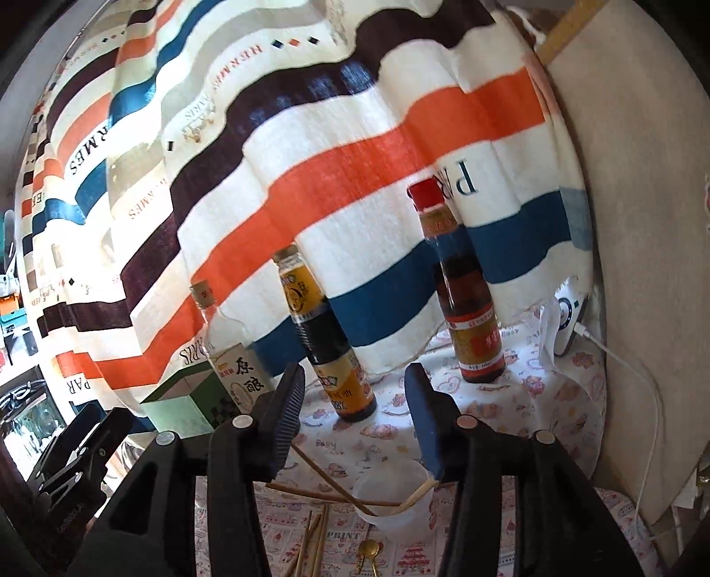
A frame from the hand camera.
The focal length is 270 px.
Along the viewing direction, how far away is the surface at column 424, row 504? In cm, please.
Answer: 22.7
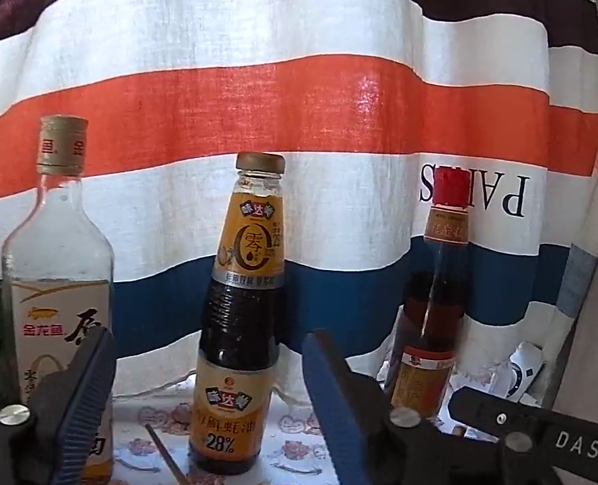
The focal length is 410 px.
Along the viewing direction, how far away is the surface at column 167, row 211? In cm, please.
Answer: 27.5
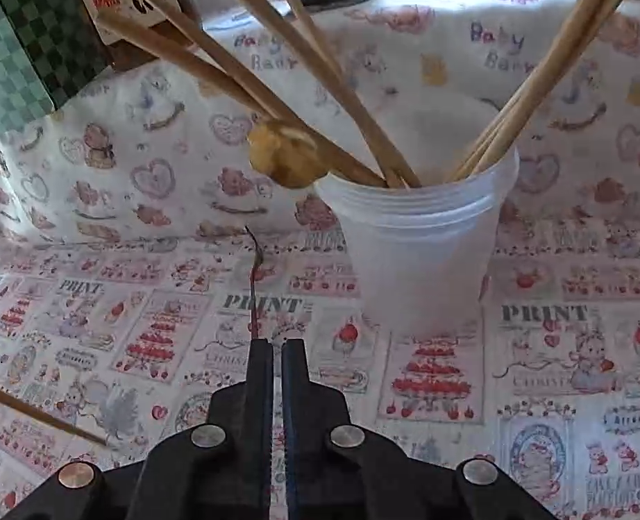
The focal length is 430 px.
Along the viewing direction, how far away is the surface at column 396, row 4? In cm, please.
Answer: 20.1
